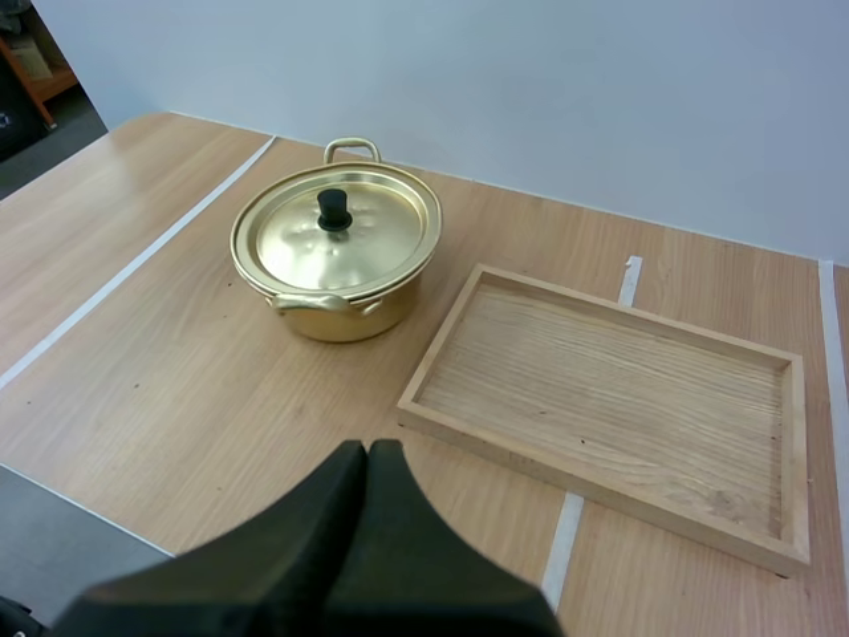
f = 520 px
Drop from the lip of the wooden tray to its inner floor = 1.6 cm
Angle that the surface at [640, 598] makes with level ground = 0°
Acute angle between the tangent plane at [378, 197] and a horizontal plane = 8°
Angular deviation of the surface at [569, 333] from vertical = 89°
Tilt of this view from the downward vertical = 41°
